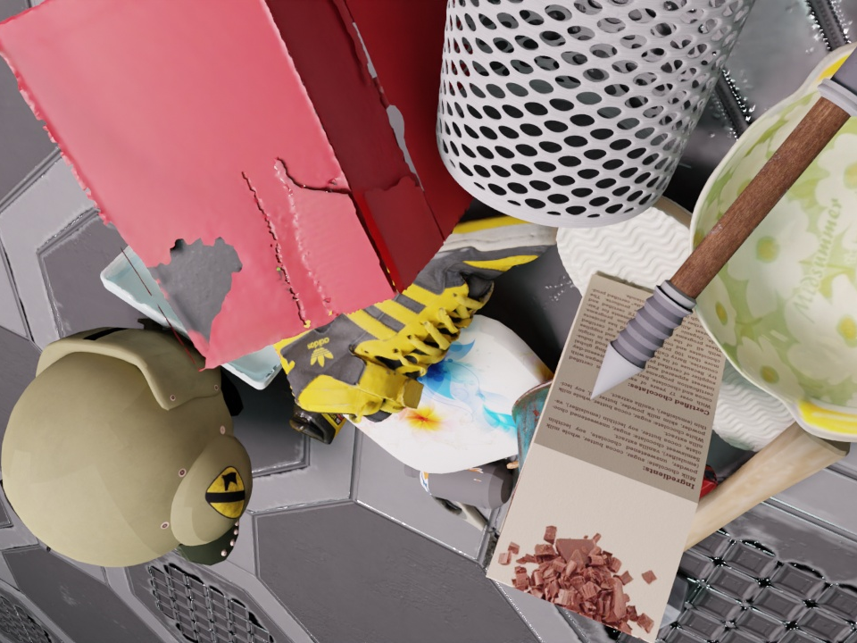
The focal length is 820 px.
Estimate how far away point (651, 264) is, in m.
0.55
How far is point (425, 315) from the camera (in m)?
0.55
